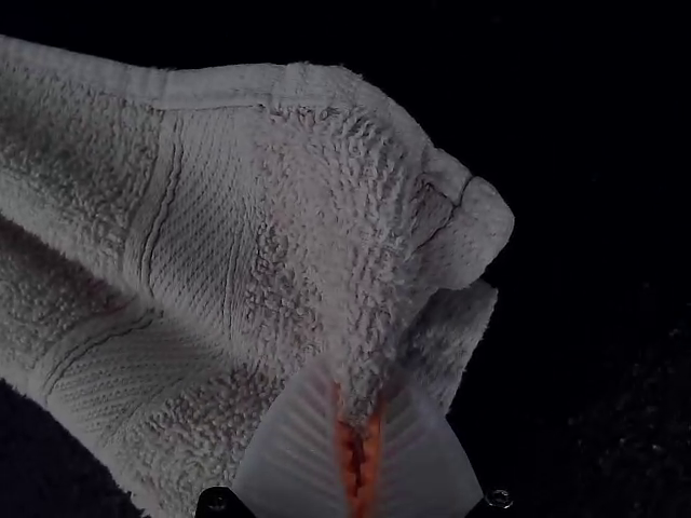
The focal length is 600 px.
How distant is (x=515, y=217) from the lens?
0.142 meters

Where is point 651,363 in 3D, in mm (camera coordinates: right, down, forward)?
(79, 25, 139)

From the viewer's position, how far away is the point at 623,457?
0.466 feet

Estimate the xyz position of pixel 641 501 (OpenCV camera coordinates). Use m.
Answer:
(0.084, 0.068, 0.142)

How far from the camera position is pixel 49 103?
155 millimetres

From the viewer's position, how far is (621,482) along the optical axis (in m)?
0.143

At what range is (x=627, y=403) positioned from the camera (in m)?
0.141

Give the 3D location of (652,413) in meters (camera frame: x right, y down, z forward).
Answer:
(0.082, 0.040, 0.140)

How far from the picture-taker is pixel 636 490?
0.467ft

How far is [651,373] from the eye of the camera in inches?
5.48

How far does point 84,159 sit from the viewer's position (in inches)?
6.11

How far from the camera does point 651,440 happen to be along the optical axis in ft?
0.461
